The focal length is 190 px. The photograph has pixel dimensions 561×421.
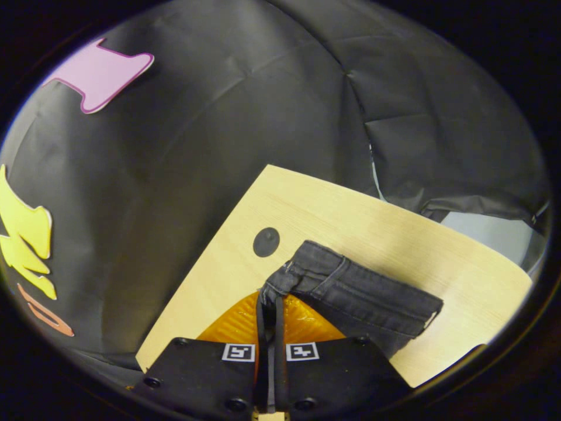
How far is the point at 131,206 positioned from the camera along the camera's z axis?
0.27m

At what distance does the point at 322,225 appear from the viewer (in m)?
0.27

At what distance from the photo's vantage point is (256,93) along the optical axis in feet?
1.13

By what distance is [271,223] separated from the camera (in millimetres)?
329

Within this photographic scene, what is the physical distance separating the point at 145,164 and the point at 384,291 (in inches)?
15.55

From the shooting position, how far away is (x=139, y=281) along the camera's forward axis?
0.33 m

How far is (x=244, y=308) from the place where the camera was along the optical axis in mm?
105

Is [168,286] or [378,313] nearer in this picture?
[378,313]

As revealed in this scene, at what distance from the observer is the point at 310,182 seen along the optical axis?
1.084 ft

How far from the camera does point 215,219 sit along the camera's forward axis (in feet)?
1.37

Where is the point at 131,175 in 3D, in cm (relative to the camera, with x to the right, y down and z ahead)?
(-26.0, -7.2, 25.2)

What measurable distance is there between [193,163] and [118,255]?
0.889 ft

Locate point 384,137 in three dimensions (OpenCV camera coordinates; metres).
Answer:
(0.398, -0.311, 0.590)

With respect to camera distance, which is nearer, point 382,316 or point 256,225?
point 382,316

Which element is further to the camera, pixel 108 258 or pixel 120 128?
pixel 108 258

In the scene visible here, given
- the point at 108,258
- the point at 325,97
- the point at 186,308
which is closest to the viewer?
the point at 108,258

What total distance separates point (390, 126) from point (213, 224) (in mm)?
684

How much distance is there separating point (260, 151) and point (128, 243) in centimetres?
37.2

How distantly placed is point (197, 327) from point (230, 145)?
44.1cm

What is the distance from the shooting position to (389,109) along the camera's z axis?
0.48 metres

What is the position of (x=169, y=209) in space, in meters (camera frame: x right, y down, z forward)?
(-0.220, -0.005, 0.331)

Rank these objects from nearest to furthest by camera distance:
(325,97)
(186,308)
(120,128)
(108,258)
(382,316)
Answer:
(382,316) → (120,128) → (108,258) → (186,308) → (325,97)

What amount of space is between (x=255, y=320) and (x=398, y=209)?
8.49 inches
